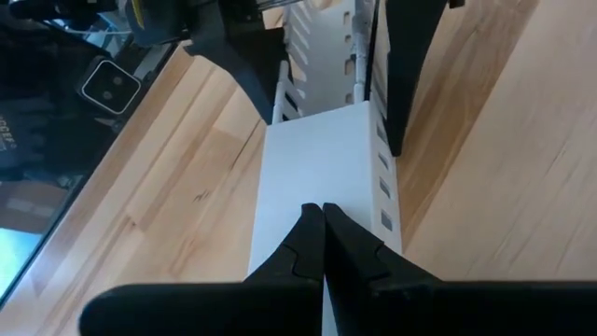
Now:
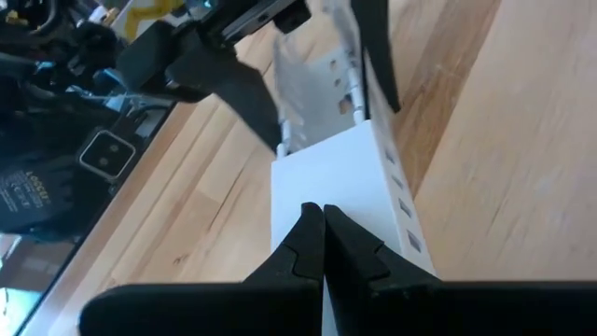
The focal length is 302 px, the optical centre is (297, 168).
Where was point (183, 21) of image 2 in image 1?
out of view
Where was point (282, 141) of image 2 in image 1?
moved
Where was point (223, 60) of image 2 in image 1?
moved
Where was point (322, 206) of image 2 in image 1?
moved
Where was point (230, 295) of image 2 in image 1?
on the gripper
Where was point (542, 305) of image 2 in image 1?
on the gripper
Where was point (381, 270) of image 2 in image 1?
on the gripper
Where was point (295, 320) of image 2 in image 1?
on the gripper
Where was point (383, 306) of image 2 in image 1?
on the gripper
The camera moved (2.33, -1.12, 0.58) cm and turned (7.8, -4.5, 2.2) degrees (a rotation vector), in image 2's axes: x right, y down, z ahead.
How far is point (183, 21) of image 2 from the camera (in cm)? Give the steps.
Same point in image 1: out of view, so can't triangulate
Estimated depth ~ 13.0 cm
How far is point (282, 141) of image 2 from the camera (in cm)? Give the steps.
Same point in image 1: it moved, so can't triangulate
Estimated depth ~ 13.6 cm
